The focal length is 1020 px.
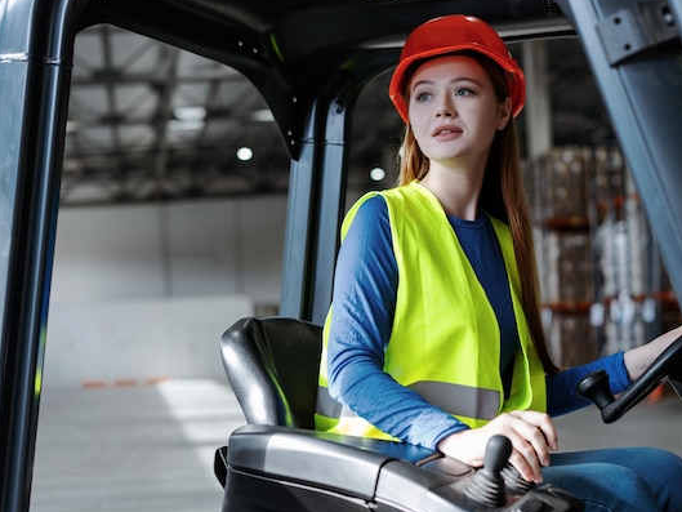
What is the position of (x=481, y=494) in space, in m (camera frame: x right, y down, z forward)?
(0.19, 0.32, 1.38)

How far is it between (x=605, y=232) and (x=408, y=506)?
10.6 meters

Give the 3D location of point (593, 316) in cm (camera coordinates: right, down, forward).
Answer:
(280, 67, 1130)

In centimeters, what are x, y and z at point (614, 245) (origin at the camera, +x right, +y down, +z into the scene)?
(306, -12, 1139)

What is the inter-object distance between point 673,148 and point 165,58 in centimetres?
1638

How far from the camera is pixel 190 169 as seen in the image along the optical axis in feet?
96.1

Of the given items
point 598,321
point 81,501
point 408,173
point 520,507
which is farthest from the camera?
point 598,321

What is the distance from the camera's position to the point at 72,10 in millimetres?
1844

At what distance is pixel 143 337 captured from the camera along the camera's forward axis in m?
19.7

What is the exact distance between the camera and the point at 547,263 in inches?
476

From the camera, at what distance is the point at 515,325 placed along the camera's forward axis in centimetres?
204

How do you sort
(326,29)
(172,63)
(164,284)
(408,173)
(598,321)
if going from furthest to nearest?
(164,284), (172,63), (598,321), (326,29), (408,173)

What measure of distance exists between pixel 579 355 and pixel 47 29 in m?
10.9

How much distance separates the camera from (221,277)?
96.1 ft

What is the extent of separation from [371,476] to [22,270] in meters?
0.73

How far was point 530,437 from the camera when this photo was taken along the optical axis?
57.6 inches

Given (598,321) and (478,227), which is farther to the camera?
(598,321)

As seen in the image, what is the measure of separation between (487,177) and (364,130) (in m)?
22.8

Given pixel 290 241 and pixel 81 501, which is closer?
pixel 290 241

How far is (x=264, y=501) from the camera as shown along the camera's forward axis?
1.69 meters

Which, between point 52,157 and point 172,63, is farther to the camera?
point 172,63

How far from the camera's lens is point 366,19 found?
8.38 ft

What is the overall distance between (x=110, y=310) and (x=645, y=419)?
12114mm
